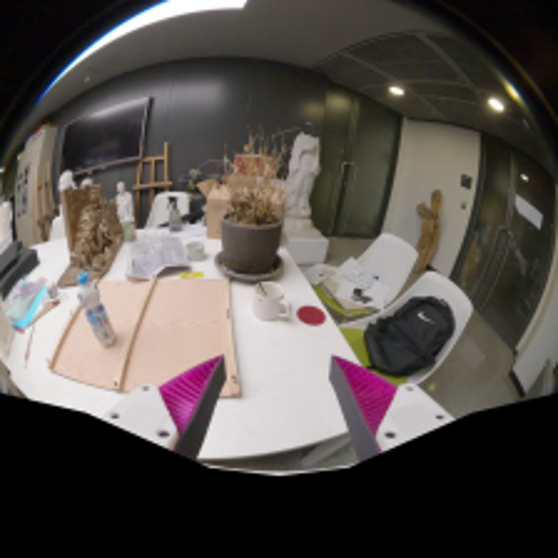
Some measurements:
| 3D distance between the point at (384, 148) and the point at (402, 377) (mm) | 3838 |
| closer: the point at (337, 454) or the point at (384, 148) | point at (337, 454) |
| measured depth of the point at (347, 195) (mm) | 3374 |
| the point at (120, 394) observed depth (mm) | 321 |
| real distance the point at (452, 203) to the point at (347, 195) (mm) | 1839 |
| depth at the point at (402, 377) (mm) | 798 |
| camera depth of the point at (442, 340) (mm) | 740 |
